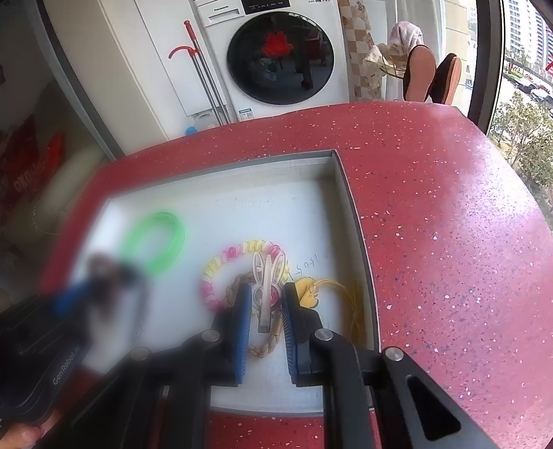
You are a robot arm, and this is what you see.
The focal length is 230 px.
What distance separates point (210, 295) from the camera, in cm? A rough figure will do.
17

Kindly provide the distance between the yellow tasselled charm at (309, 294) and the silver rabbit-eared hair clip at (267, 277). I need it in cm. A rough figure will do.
4

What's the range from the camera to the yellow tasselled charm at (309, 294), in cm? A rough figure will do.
16

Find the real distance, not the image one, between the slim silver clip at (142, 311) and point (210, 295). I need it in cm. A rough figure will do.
7

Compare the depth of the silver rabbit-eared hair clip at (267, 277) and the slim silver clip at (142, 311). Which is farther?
slim silver clip

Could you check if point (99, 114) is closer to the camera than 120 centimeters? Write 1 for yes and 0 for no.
1

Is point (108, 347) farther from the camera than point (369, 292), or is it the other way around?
point (108, 347)

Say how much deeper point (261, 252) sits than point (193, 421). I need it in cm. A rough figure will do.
16

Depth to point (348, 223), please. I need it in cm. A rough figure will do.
18

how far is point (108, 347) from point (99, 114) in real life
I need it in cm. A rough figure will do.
105

